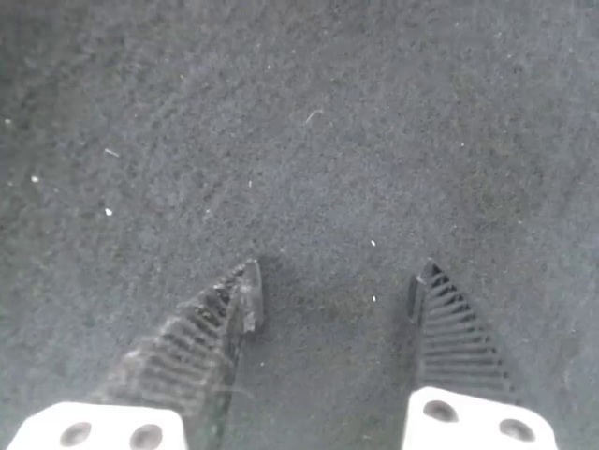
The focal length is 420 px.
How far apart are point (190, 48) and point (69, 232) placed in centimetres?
5.8

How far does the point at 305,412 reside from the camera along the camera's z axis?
13.6 centimetres

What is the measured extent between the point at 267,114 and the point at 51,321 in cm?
8.1

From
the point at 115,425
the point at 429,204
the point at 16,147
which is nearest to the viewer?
the point at 115,425

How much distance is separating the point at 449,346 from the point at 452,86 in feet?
0.263

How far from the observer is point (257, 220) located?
12.4 cm

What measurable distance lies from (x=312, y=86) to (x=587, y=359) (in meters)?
0.142

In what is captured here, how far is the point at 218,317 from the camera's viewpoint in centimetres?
9.9

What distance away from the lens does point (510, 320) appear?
5.84 inches

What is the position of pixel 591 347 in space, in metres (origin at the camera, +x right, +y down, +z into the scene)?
(0.110, 0.048, 0.157)

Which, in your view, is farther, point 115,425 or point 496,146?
point 496,146

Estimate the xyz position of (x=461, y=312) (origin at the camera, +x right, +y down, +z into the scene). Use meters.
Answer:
(0.040, 0.023, 0.102)

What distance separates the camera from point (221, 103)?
0.385ft

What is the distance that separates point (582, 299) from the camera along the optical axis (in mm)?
153

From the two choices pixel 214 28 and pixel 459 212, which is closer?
pixel 214 28

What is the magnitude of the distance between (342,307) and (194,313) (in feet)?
0.171

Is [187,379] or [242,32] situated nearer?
[187,379]

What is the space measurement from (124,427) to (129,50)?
8.9 cm

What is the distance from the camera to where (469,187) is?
13.7 centimetres

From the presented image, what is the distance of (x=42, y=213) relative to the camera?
11.1 cm

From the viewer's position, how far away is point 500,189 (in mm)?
140

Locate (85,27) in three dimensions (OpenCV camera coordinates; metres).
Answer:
(-0.053, -0.048, 0.108)

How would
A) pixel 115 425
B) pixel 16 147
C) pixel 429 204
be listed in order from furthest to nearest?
pixel 429 204, pixel 16 147, pixel 115 425
